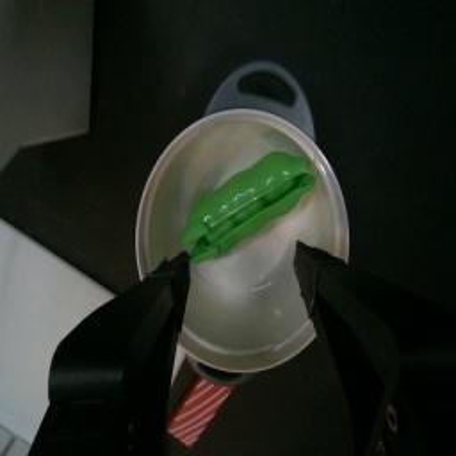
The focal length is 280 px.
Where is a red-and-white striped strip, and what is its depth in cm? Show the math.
Location: (203, 399)
Edge pixels: (184, 399), (211, 417)
Size in pixels = √((211 - 184)² + (417 - 399)²) = 32 px
Physical size ≈ 2.6 cm
Distance from the camera = focal length × physical size / size in pixels = 280 × 2.6 / 32 = 22.8 cm
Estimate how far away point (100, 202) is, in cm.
20.2
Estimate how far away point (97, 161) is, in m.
0.195
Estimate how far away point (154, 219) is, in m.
0.158
